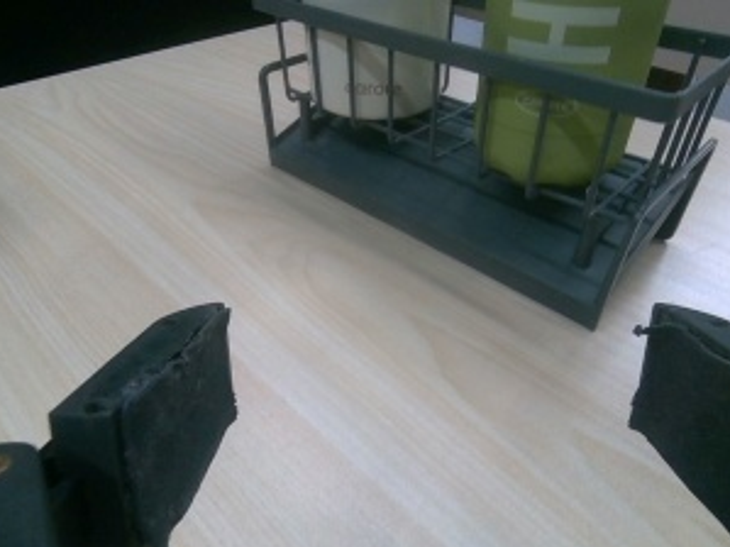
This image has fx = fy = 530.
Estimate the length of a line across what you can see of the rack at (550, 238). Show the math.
True span ≈ 24.3 cm
Edge pixels: (269, 152), (697, 182)
Span in pixels = √((697 − 269)² + (182 − 152)²) = 429 px
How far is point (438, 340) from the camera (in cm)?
23.2
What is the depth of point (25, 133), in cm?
38.0
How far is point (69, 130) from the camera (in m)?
0.383
